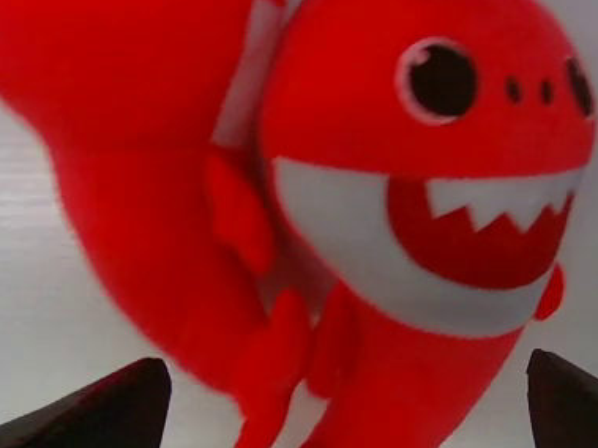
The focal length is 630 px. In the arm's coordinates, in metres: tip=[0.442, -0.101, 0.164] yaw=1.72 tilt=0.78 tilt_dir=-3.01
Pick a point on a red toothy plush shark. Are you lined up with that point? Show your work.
Red toothy plush shark: at (429, 122)
Going straight down, the gripper lands at: (350, 326)
Offset right in the image ≈ 0.024 m
Offset up in the image ≈ 0.063 m
Image right, in the arm's axes = (cos(yaw), sin(yaw)) = (cos(1.72), sin(1.72)) = (-0.149, 0.989)
Image up, in the arm's axes = (-sin(yaw), cos(yaw)) = (-0.989, -0.149)
Move = offset right · image right + offset up · image up = 0.024 · (-0.149, 0.989) + 0.063 · (-0.989, -0.149) = (-0.066, 0.014) m
New position = tip + move = (0.442, -0.101) + (-0.066, 0.014) = (0.376, -0.087) m
Distance to move = √((-0.066)² + 0.014²) = 0.067 m
Lined up (within 0.02 m)? 0.067 ≥ 0.02, so no
